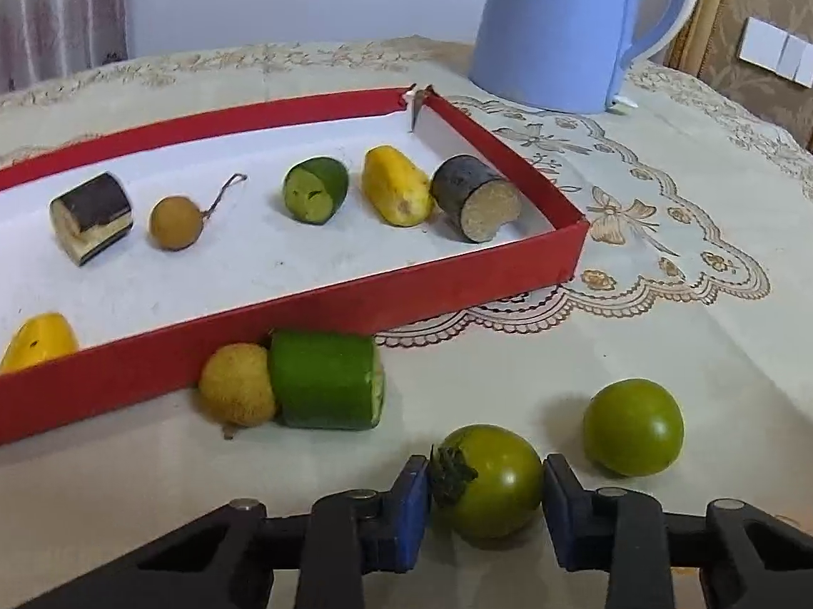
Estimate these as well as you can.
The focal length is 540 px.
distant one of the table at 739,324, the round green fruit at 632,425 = The table.
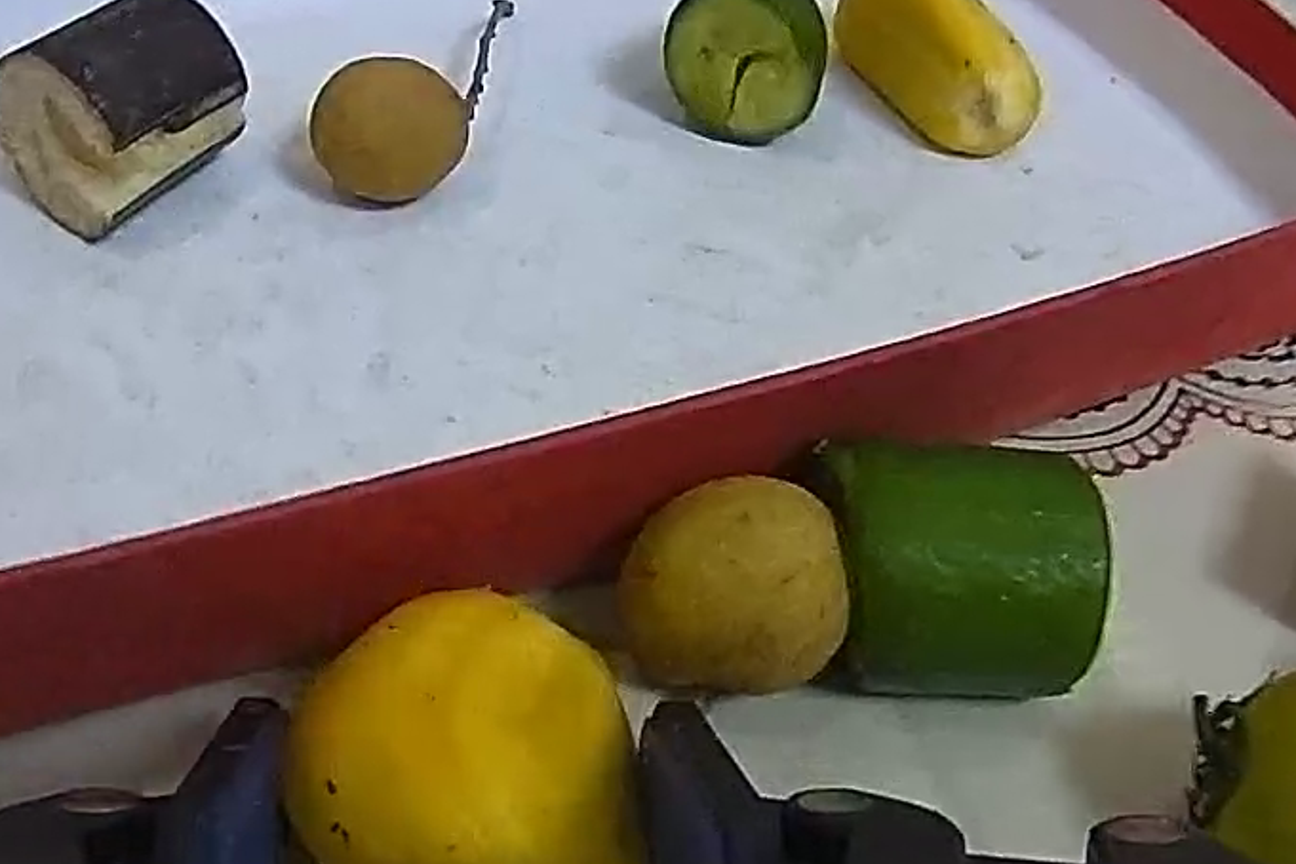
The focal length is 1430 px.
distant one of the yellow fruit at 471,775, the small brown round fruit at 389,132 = The small brown round fruit.
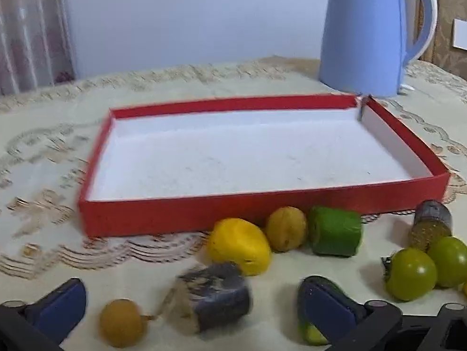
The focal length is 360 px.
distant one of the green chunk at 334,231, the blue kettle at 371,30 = The blue kettle.
